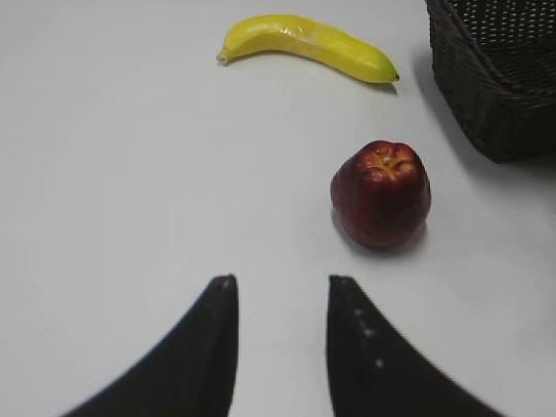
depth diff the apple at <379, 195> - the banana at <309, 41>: -164 mm
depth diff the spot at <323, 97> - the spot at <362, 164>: 143 mm
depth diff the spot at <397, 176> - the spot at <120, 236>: -63 mm
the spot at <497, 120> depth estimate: 380 mm
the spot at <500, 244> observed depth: 379 mm
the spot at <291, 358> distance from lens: 336 mm
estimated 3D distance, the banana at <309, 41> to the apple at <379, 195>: 231 mm
